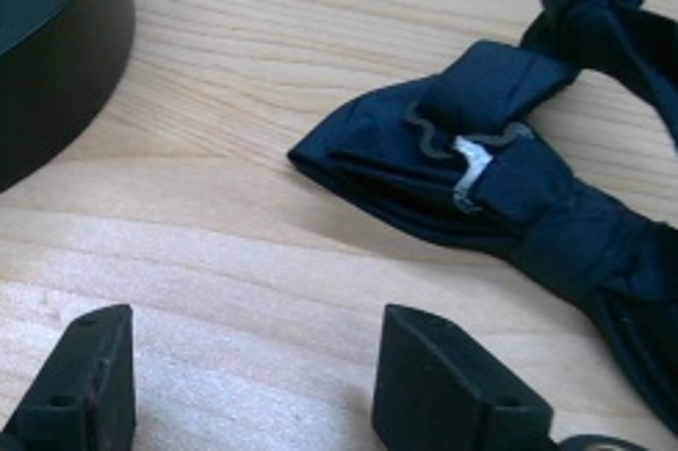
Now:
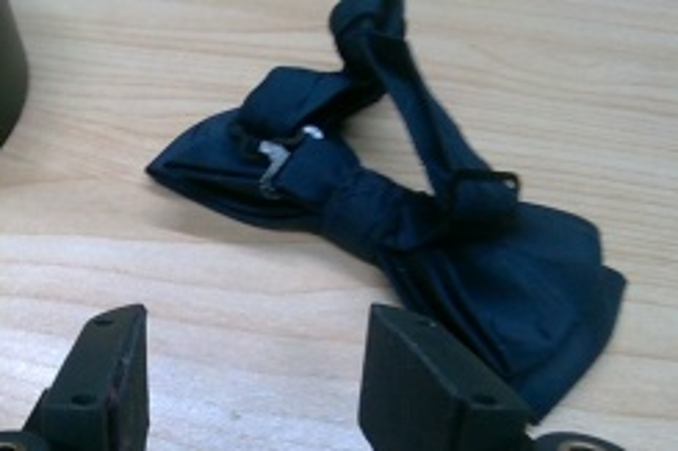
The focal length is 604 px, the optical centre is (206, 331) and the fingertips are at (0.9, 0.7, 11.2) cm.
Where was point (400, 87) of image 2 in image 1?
[666, 89]
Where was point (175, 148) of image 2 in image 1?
[326, 130]
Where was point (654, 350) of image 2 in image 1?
out of view
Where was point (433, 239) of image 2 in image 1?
out of view
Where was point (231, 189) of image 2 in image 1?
[404, 192]
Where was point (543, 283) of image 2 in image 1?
out of view
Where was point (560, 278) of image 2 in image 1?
out of view
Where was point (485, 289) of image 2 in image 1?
out of view
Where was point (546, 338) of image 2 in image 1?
out of view
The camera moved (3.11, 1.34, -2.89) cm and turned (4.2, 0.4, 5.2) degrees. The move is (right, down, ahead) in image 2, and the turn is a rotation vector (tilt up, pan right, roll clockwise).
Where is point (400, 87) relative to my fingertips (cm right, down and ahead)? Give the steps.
Match in image 1: (666, 89)
Lens distortion: small
With the camera's turn undone = (666, 89) rotated by (-4.2, -0.4, -5.2) degrees = (626, 101)
Disparity in x = 626 − 400 = 226 px
Pixels from centre = 626 − 206 = 420 px
Depth = (focal length × move right − pixels from centre × move ahead) ÷ disparity = (604 × 3.11 − 420 × (-2.89)) ÷ 226 = (1878.44 − (-1213.8)) ÷ 226 = 3092.24 ÷ 226 = 13.7 cm
Right of the camera = (x − centre x) × depth ÷ focal length = (400 − 206) × 13.7 ÷ 604 = 4.4 cm
Down from the camera = (y − centre y) × depth ÷ focal length = (87 − 331) × 13.7 ÷ 604 = -5.5 cm
From the fingertips = (right, down, depth) − fingertips = (4.4, -5.5, 13.7) − (0.9, 0.7, 11.2) = (3.5, -6.2, 2.5) cm
Would closing now pinch that exact spot? no
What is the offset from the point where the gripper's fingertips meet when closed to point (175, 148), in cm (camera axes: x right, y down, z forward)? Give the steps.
Match in image 1: (326, 130)
Lens distortion: small
With the camera's turn undone = (326, 130) rotated by (-4.2, -0.4, -5.2) degrees = (303, 169)
Disparity in x = 303 − 175 = 128 px
Pixels from centre = 303 − 206 = 97 px
Depth = (focal length × move right − pixels from centre × move ahead) ÷ disparity = (604 × 3.11 − 97 × (-2.89)) ÷ 128 = (1878.44 − (-280.33)) ÷ 128 = 2158.77 ÷ 128 = 16.9 cm
Right of the camera = (x − centre x) × depth ÷ focal length = (175 − 206) × 16.9 ÷ 604 = -0.9 cm
Down from the camera = (y − centre y) × depth ÷ focal length = (148 − 331) × 16.9 ÷ 604 = -5.1 cm
From the fingertips = (right, down, depth) − fingertips = (-0.9, -5.1, 16.9) − (0.9, 0.7, 11.2) = (-1.8, -5.8, 5.7) cm
Would closing now pinch that exact spot? no
